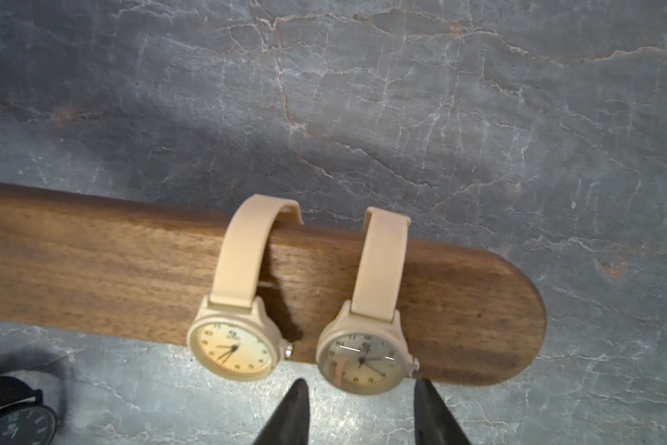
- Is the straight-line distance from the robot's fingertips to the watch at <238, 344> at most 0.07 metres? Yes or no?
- yes
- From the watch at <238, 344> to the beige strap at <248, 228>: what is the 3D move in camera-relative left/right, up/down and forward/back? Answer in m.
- right: 0.002 metres / up: 0.036 metres / forward: 0.003 metres
